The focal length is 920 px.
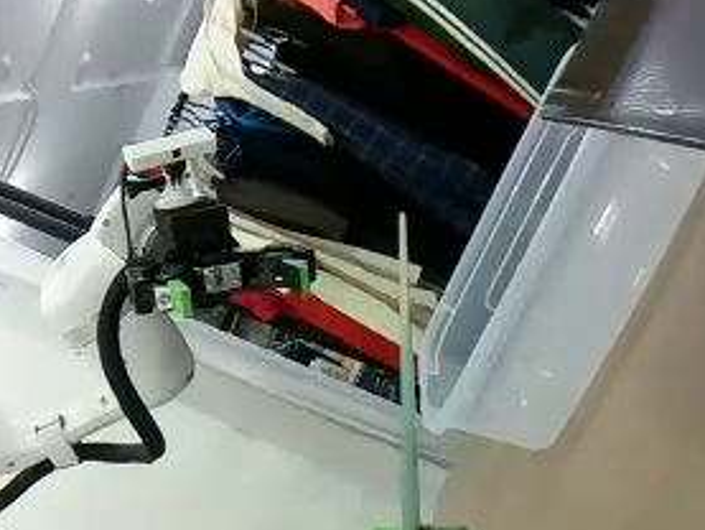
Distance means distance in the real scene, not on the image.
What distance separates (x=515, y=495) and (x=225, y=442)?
124.0cm

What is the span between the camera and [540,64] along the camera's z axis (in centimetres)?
171.0

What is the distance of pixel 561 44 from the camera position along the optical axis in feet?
5.656

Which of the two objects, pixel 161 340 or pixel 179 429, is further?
pixel 179 429

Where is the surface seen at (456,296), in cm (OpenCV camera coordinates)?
(9.6, 2.9, 84.8)

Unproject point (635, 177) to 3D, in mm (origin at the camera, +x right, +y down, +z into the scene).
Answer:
(201, -65, 635)

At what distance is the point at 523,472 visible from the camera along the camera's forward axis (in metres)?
0.770

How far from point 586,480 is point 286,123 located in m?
1.361

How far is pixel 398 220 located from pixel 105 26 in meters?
3.178

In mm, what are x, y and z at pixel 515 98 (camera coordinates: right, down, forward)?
(316, -329, 1766)

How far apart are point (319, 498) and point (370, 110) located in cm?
82.2

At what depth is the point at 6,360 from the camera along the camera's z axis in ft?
6.209

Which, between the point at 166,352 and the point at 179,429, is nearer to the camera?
the point at 166,352

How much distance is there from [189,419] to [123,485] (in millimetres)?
223

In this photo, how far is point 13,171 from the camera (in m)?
4.203

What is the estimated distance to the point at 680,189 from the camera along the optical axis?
0.647 metres

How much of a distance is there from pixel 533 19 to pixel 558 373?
1195mm

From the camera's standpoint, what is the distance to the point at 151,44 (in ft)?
18.101

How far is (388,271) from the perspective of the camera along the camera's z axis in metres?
1.974

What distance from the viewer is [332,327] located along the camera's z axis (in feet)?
6.805

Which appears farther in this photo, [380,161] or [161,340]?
[380,161]
